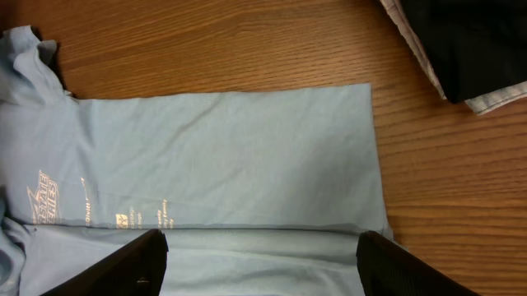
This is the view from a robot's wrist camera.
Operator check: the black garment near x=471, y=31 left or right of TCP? right
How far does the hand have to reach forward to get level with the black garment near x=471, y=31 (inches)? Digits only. 3.7
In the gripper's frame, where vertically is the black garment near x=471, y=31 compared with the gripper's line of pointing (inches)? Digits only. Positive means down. -2.7
